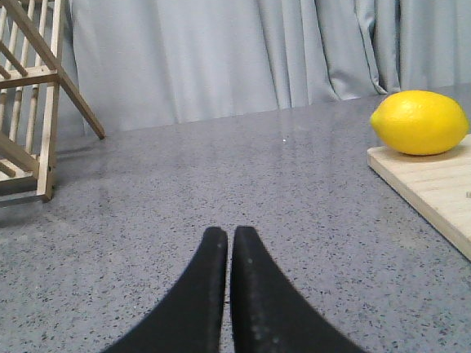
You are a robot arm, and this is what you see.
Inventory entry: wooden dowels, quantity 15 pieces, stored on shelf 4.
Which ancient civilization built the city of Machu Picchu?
The Inca
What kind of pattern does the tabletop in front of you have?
Fine dark and light speckles
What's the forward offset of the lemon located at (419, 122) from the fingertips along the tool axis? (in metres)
0.257 meters.
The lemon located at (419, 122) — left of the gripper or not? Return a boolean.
False
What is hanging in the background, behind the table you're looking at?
A pale, pleated curtain
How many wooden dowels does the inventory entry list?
The entry lists 15 pieces.
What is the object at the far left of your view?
It is a slatted wooden rack.
